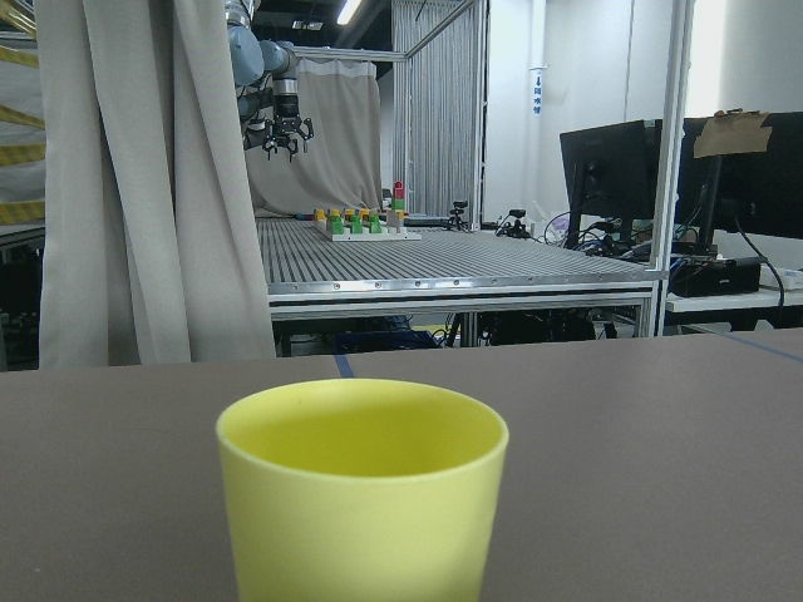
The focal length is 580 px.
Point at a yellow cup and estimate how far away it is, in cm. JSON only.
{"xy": [360, 482], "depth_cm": 11.6}
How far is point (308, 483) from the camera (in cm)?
11.6
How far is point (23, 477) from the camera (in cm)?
30.3
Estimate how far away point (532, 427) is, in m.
0.371
